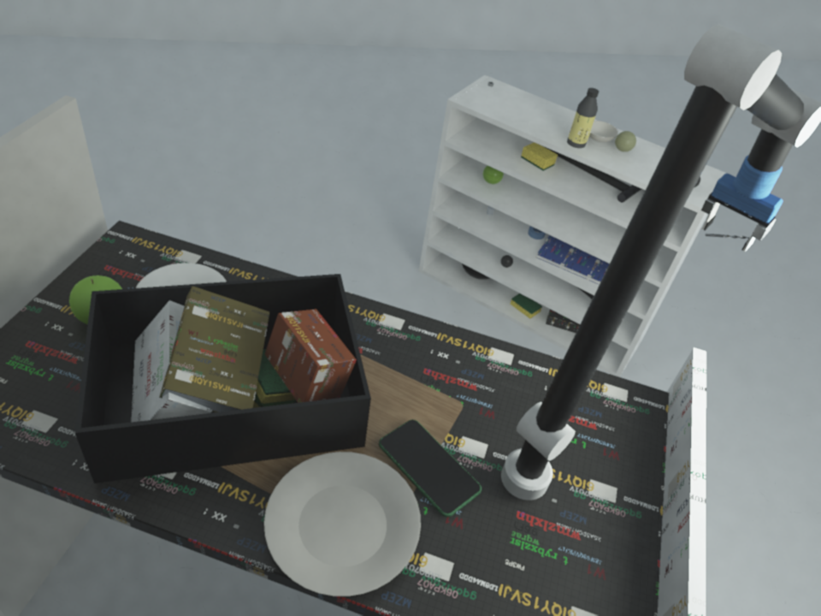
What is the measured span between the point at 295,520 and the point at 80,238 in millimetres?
744

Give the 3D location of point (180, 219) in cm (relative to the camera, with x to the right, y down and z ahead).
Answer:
(-84.8, -32.6, 251.5)

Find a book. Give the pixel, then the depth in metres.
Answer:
(216, 352), 0.973 metres

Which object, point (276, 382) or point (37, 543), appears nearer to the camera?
point (276, 382)

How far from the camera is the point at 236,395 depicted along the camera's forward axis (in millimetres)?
952

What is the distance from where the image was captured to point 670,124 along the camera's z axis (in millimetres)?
3511

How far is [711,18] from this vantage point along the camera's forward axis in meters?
4.03

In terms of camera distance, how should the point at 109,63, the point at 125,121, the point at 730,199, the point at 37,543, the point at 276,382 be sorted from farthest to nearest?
the point at 109,63 > the point at 125,121 > the point at 37,543 > the point at 276,382 > the point at 730,199

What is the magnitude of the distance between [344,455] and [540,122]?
1.31 meters

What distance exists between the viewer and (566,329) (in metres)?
2.31

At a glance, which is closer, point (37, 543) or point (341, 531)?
point (341, 531)

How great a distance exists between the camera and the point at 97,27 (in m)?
3.41

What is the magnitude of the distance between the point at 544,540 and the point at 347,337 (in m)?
0.41

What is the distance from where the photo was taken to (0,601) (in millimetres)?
1418

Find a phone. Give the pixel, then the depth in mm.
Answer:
[430,467], 1014 mm

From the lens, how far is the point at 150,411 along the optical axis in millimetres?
934

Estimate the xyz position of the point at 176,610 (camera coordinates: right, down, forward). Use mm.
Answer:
(-528, 683, 1544)

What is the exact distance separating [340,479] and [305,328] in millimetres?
224

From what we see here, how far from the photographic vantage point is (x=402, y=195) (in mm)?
2788
